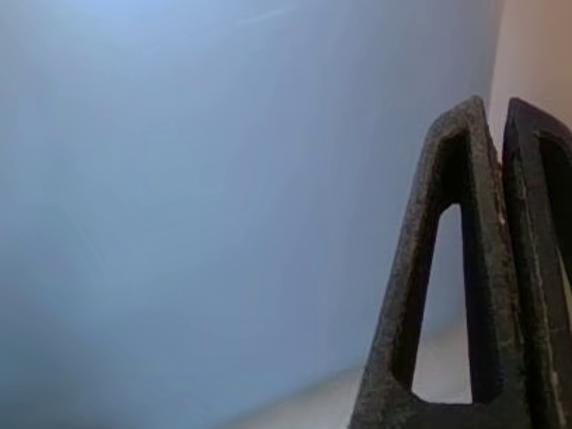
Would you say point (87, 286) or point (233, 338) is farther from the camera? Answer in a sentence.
Of point (87, 286) and point (233, 338), the camera is farther from point (233, 338).
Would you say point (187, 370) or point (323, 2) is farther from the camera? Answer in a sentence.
Of point (187, 370) and point (323, 2), the camera is farther from point (187, 370).
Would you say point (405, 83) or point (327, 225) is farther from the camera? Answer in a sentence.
Of point (405, 83) and point (327, 225), the camera is farther from point (327, 225).
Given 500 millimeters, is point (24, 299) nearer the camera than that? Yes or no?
No.
